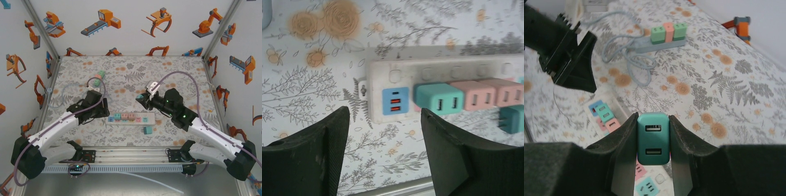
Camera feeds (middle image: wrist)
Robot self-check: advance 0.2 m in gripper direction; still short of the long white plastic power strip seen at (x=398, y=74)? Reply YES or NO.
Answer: NO
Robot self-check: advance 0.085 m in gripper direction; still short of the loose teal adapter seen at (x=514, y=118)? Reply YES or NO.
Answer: NO
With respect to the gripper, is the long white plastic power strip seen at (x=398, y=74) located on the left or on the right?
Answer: right
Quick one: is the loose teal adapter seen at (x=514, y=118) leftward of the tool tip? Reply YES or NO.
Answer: NO
